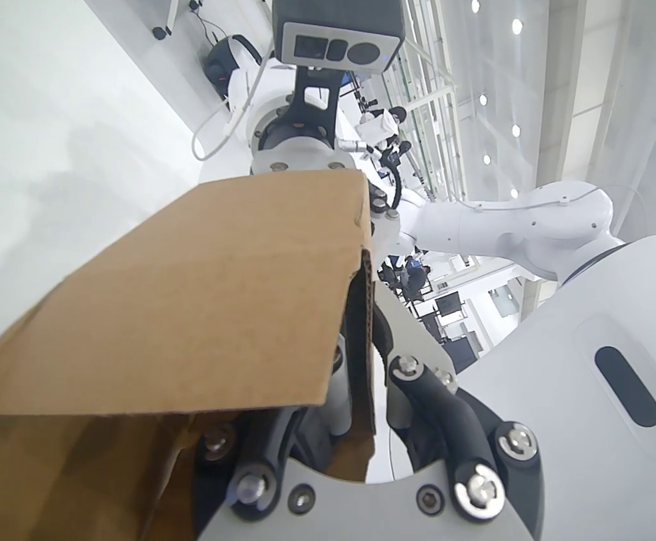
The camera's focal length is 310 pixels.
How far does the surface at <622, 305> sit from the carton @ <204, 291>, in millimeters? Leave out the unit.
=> 335
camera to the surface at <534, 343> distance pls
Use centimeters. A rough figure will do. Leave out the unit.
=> 30
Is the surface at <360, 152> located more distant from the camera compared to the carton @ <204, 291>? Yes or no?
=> yes
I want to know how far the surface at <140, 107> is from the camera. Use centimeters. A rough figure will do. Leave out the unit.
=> 44
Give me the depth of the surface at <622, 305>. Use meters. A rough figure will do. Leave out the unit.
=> 0.24
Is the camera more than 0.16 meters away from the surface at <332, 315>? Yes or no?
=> no
